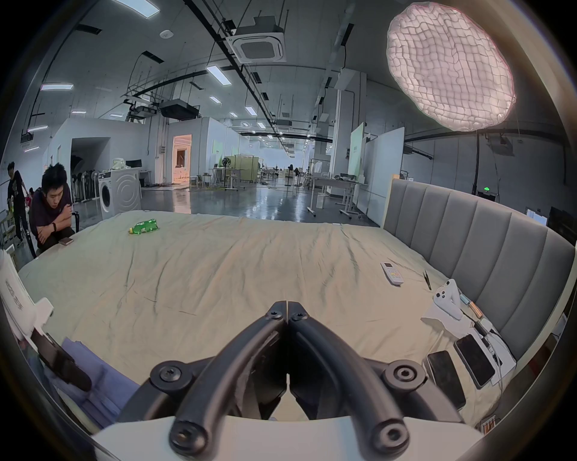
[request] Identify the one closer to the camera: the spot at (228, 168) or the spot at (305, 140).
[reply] spot at (228, 168)
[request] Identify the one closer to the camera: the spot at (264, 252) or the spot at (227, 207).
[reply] spot at (264, 252)
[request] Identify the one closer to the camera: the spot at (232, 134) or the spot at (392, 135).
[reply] spot at (392, 135)
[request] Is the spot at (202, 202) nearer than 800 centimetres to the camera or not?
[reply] yep
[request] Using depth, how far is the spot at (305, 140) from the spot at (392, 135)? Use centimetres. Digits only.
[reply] 480
